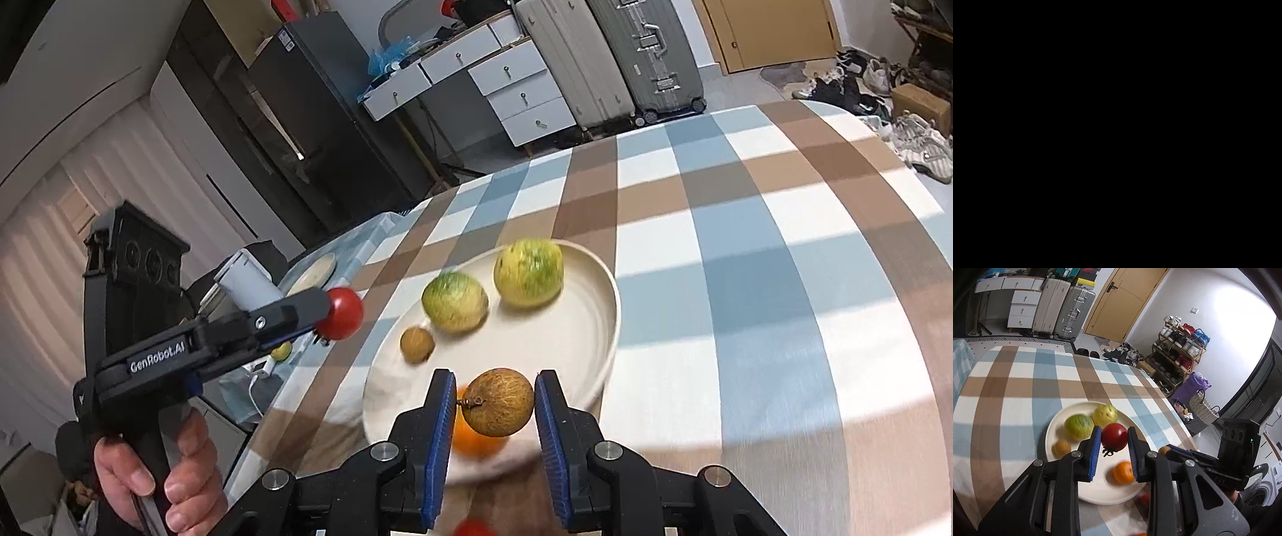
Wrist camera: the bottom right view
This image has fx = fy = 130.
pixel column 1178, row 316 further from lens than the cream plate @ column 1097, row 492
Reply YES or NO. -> YES
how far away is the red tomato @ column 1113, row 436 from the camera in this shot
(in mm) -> The distance from the camera to the red tomato @ column 1113, row 436 is 118 millimetres.
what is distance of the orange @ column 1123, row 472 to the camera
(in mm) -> From where the picture was taken, the orange @ column 1123, row 472 is about 173 millimetres away.
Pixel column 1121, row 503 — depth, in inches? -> Pixel column 1121, row 503 is at a depth of 6.2 inches.
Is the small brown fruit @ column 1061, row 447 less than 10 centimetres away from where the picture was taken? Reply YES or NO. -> NO
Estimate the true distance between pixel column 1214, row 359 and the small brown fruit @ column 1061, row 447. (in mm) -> Taking depth into account, pixel column 1214, row 359 and the small brown fruit @ column 1061, row 447 are 1879 millimetres apart.
